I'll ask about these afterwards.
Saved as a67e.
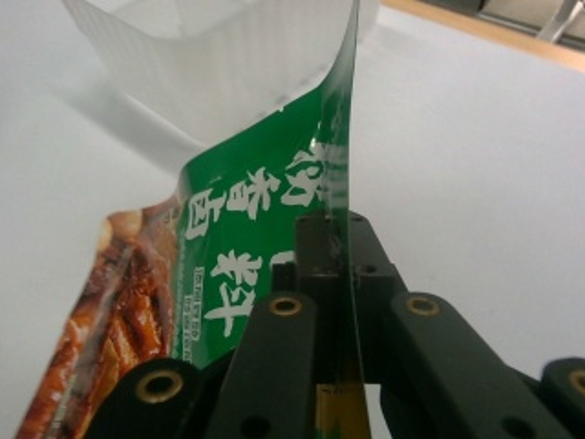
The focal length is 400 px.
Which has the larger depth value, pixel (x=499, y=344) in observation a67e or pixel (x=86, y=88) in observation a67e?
pixel (x=86, y=88) in observation a67e

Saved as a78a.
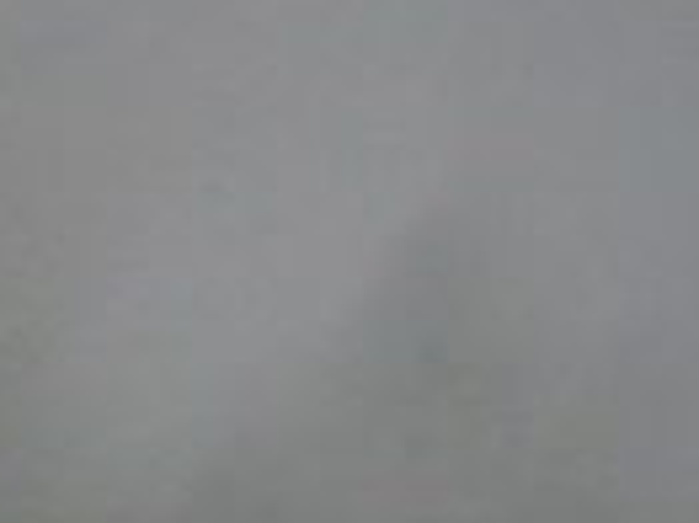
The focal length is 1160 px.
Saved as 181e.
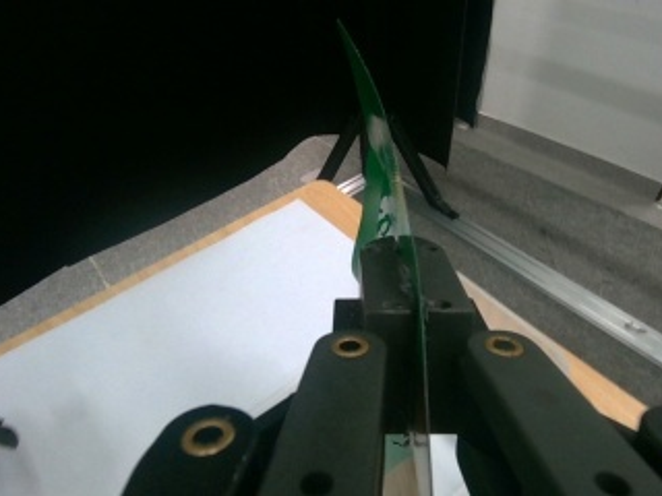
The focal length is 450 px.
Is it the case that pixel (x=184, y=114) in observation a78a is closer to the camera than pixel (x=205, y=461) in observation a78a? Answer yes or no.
no

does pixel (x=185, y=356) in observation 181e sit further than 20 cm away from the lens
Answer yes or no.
yes

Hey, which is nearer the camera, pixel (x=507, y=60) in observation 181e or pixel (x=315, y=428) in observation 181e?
pixel (x=315, y=428) in observation 181e

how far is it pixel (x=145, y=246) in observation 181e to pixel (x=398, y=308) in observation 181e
164.1 cm

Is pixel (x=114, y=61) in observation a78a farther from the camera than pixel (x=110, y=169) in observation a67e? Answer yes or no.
no

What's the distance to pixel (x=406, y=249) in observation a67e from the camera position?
23.5 cm

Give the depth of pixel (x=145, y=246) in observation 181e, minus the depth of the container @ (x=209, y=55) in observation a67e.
136.5 cm

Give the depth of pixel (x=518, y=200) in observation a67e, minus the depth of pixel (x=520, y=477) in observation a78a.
10.8 cm

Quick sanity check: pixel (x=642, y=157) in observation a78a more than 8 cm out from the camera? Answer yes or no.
yes

